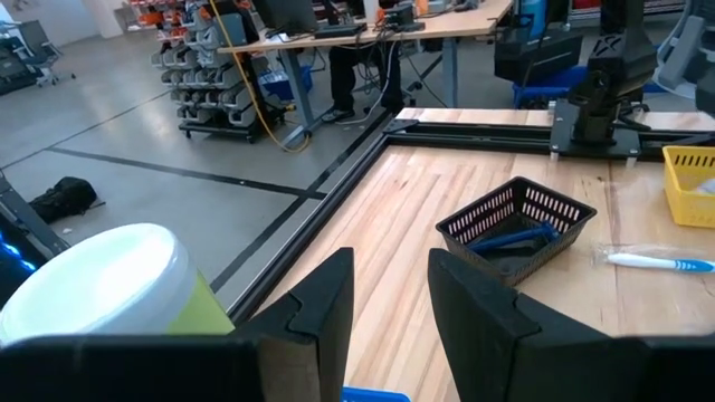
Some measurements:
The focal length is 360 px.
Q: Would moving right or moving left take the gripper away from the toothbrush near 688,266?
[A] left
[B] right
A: [A] left
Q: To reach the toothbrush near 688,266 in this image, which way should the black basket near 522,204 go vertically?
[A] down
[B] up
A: [A] down
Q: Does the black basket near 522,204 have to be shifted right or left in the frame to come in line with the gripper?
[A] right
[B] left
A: [B] left
